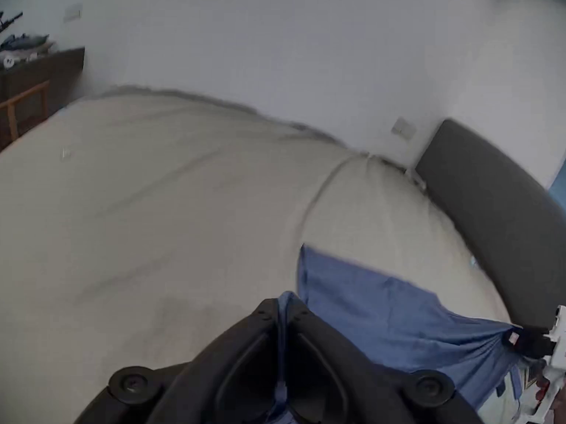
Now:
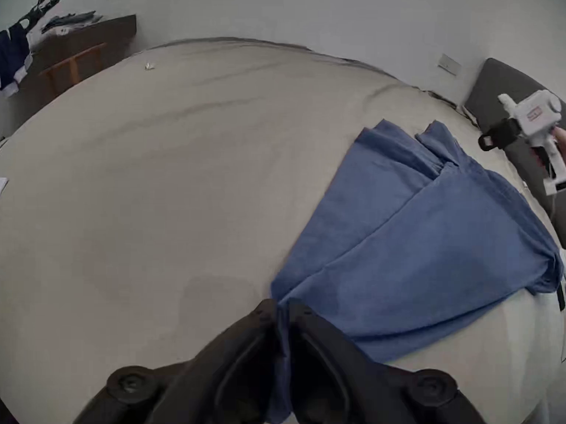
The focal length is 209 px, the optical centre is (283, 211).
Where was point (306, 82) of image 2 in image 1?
[225, 201]
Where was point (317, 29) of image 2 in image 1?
[266, 89]
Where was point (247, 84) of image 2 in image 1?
[152, 216]
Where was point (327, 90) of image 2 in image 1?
[247, 214]
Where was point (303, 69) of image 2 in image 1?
[232, 164]
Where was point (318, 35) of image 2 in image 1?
[267, 95]
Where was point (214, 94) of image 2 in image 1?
[111, 243]
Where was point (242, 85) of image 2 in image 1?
[145, 218]
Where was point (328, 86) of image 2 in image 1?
[252, 203]
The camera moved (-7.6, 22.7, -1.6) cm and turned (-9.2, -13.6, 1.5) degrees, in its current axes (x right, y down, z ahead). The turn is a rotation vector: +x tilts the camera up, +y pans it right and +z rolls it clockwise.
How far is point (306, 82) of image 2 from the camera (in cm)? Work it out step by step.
Match in image 1: (225, 201)
Lens distortion: too large to triangulate
Depth by eye ≈ 45.3 cm
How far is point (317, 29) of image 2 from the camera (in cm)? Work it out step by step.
Match in image 1: (266, 89)
Lens distortion: too large to triangulate
Depth by eye ≈ 86.2 cm
